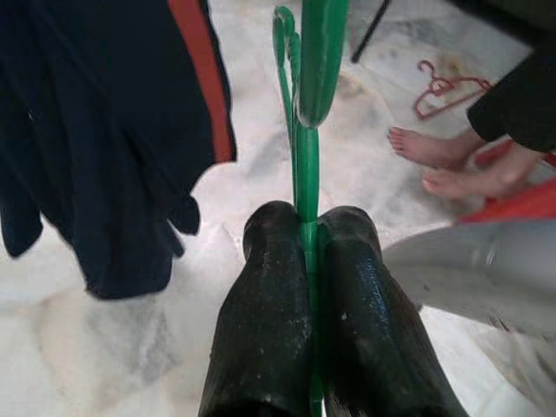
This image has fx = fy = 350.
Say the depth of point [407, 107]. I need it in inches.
41.6 inches
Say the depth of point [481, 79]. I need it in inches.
46.3 inches
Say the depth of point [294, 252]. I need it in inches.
2.9 inches
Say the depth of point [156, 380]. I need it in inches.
27.0 inches
